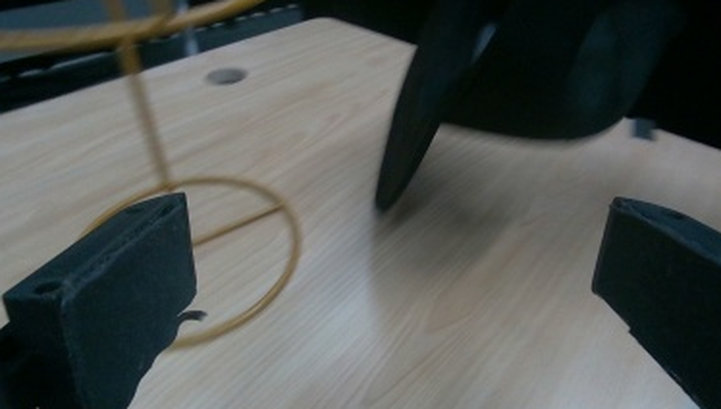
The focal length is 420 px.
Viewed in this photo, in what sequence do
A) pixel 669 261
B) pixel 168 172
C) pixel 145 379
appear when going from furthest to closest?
1. pixel 168 172
2. pixel 145 379
3. pixel 669 261

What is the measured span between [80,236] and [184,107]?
20.3cm

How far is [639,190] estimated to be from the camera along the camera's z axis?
1.218 ft

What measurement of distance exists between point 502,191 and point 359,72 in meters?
0.269

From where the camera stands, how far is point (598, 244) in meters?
0.317

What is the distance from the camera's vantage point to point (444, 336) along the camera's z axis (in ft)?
0.835

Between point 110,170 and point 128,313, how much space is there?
356mm

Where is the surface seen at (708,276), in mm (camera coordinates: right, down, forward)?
(56, 12, 68)

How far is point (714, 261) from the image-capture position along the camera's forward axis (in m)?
0.067

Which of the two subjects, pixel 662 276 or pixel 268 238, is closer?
pixel 662 276

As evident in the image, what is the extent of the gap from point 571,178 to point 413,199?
15.1 cm

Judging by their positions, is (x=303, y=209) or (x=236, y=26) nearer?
(x=303, y=209)

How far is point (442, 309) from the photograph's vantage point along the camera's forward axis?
0.269 meters

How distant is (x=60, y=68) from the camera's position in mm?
1842

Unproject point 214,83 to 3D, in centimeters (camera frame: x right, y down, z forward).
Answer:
(-17.7, -14.6, 50.2)

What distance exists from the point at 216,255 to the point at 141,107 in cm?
25.5

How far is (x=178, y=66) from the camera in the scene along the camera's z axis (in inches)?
21.19

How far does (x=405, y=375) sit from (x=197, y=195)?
8.67 inches

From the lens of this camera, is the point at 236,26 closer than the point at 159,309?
No

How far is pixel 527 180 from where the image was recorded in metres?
0.376

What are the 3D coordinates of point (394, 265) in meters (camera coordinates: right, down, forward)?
(0.024, 0.043, 0.296)

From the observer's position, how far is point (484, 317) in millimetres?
266

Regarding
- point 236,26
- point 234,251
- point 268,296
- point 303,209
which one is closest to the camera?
point 268,296
